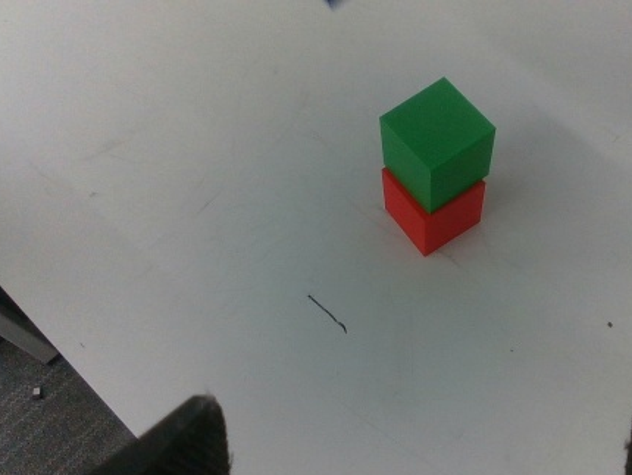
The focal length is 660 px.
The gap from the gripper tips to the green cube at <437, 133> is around 29 cm.
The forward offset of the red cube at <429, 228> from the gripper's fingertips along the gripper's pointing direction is 32 cm.
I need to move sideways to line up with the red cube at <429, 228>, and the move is 2 cm to the right.
